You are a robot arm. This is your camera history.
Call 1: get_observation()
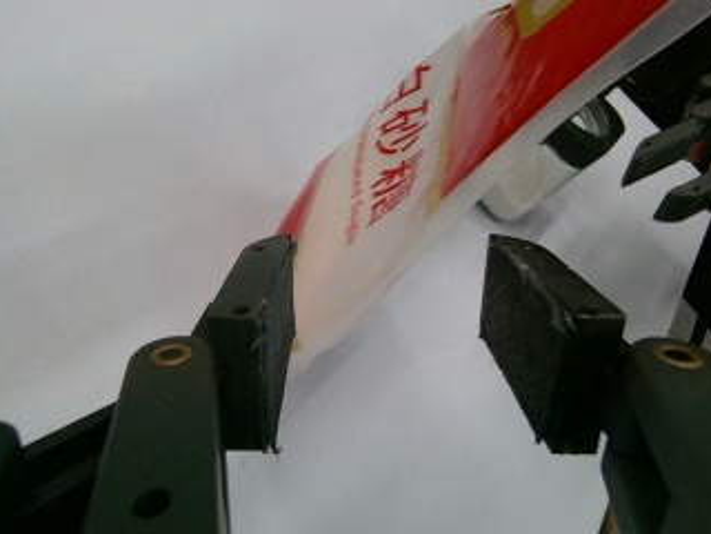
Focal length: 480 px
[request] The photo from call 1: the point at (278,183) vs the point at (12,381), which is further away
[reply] The point at (278,183) is deeper.
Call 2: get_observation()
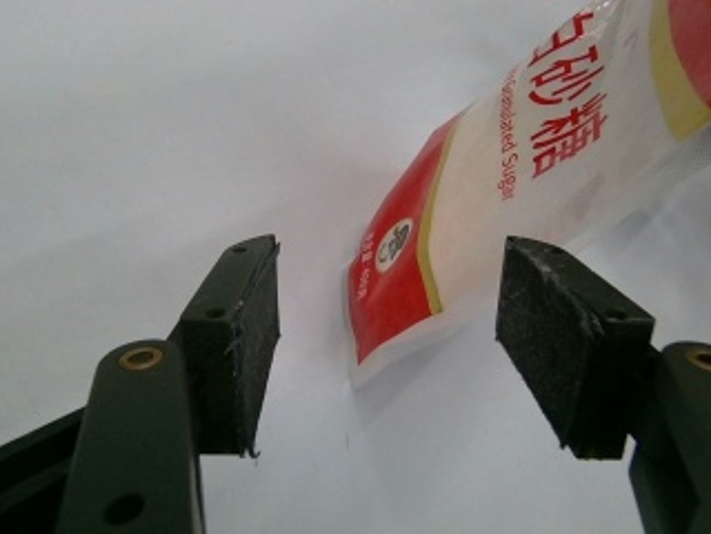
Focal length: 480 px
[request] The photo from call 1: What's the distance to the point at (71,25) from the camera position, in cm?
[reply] I'd say 24.5 cm.
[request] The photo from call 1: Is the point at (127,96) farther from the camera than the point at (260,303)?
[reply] Yep.
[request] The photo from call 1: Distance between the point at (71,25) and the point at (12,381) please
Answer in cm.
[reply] About 18.8 cm, straight-line.
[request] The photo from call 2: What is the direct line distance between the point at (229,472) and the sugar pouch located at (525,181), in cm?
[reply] Around 12.5 cm, point to point.
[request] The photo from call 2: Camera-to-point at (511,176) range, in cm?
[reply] I'd estimate 13.7 cm.
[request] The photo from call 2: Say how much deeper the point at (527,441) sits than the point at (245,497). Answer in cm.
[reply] My estimate is 6.2 cm.
